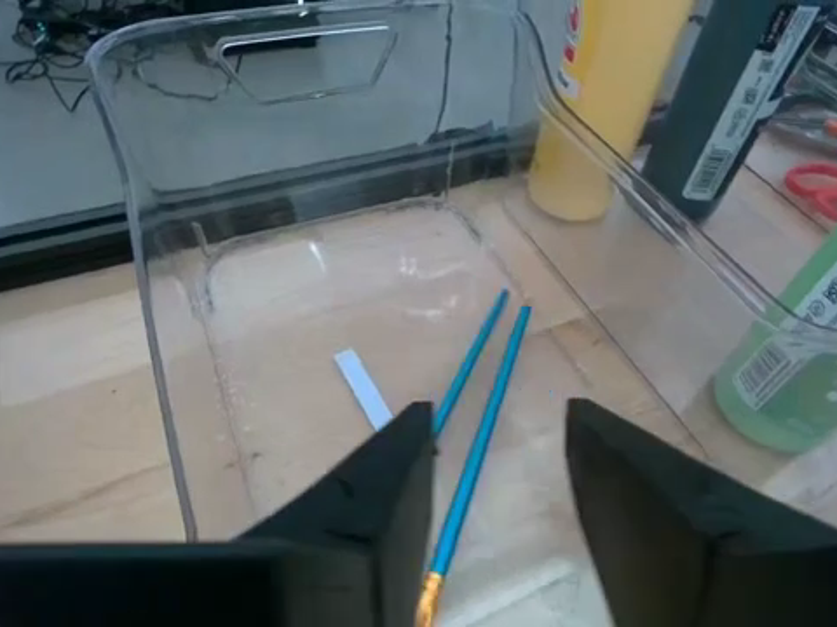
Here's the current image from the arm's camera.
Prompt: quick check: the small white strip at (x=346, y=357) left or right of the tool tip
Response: Left.

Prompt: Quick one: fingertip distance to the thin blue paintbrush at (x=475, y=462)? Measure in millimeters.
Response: approx 122mm

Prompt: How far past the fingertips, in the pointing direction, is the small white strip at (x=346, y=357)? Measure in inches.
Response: About 5.4in along the axis.

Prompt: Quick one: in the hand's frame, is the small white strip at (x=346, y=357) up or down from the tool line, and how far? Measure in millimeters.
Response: Shift 48mm down.

